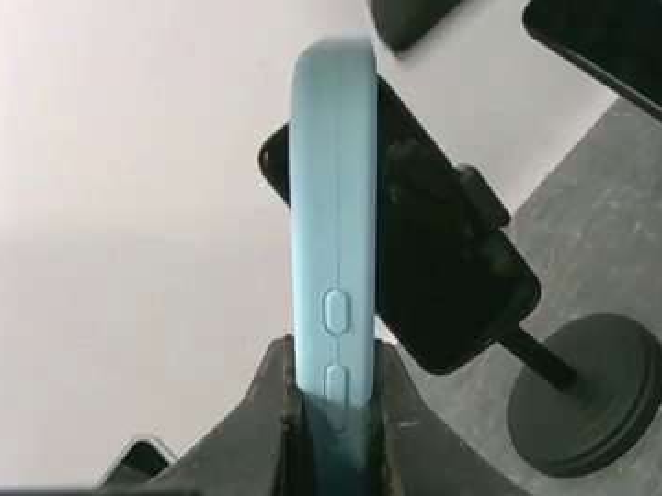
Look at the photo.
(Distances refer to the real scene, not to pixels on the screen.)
point (510, 383) → point (600, 177) length = 19.6 centimetres
depth to point (605, 15) = 43.0 centimetres
range to point (170, 30) = 62.7 centimetres
depth order point (587, 45) vs point (344, 24) - farther = point (344, 24)
